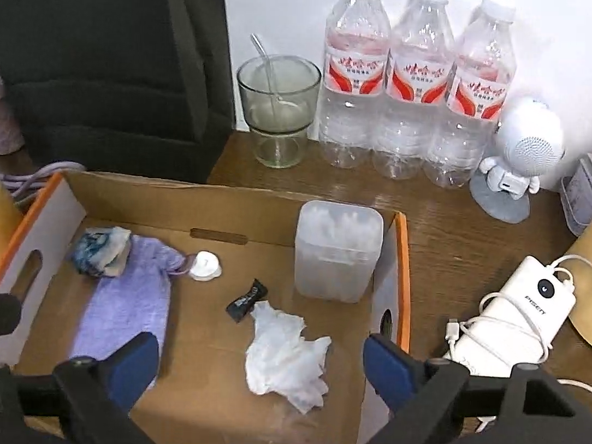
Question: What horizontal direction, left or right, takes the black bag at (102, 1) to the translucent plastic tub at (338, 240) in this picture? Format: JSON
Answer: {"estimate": "right"}

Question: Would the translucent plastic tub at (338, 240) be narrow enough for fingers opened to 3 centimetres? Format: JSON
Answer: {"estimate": false}

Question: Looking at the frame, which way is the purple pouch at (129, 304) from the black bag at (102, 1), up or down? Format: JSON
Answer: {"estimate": "down"}

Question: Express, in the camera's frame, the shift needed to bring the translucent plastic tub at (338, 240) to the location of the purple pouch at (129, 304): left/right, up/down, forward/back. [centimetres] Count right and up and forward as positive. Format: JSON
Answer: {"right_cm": -17.0, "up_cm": -5.4, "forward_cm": 3.2}

